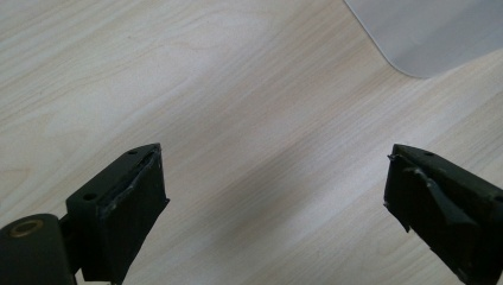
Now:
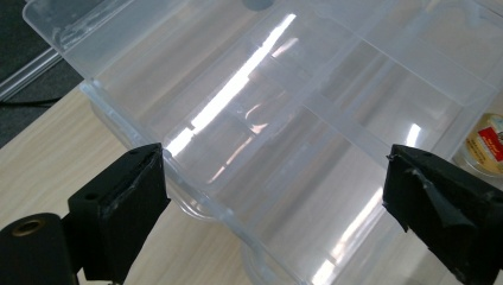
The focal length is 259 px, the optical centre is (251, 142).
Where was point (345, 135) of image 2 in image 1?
out of view
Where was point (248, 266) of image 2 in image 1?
out of view
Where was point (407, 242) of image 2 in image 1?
out of view
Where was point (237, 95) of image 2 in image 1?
out of view
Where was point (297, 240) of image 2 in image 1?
out of view
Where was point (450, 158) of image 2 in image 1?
out of view
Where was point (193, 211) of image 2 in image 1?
out of view
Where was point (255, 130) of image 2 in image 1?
out of view
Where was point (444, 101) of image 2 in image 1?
out of view
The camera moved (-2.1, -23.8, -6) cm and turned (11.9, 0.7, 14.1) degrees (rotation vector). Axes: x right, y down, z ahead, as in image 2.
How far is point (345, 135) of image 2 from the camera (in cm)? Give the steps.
In image 1: out of view, so can't triangulate
Depth by eye ≈ 30.7 cm
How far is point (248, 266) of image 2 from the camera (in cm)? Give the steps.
In image 1: out of view, so can't triangulate
Depth by eye ≈ 26.4 cm
